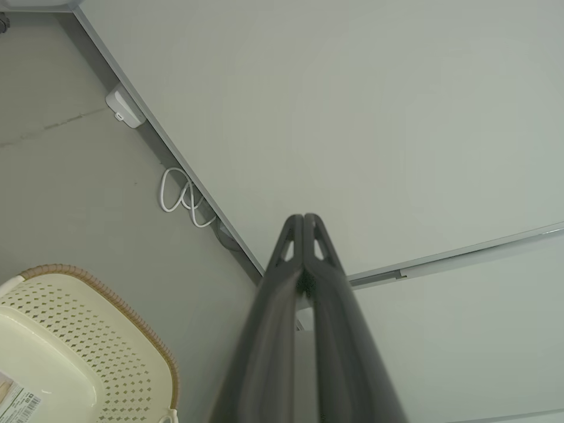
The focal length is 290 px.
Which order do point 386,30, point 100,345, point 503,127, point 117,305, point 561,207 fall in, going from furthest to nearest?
point 561,207, point 503,127, point 386,30, point 100,345, point 117,305

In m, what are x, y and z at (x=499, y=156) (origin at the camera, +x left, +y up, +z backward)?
(-0.522, 0.132, -0.626)

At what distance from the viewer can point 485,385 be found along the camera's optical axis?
1.15 m

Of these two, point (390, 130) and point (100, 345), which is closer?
point (100, 345)

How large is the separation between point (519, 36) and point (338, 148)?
426mm

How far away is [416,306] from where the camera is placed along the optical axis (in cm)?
95.6

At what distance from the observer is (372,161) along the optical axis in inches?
27.21

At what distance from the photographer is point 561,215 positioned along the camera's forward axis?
67.8cm

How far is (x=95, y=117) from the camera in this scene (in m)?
0.67

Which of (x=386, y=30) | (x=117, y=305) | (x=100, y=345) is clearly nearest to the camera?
(x=117, y=305)

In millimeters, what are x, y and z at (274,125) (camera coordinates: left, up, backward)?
(16, 206, -680)

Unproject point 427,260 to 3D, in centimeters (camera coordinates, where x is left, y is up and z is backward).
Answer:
(-45.1, -15.2, -84.5)

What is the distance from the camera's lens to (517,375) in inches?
42.25

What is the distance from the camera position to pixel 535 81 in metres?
0.52

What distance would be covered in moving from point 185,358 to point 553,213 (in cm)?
100.4

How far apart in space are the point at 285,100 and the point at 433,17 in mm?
335

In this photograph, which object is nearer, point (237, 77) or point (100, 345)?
point (100, 345)

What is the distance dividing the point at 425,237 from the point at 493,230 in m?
0.19

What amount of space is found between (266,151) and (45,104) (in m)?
0.45

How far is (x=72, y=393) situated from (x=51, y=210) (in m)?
0.30

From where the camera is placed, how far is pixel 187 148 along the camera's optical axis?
75.5 centimetres

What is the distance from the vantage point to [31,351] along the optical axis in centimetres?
43.2
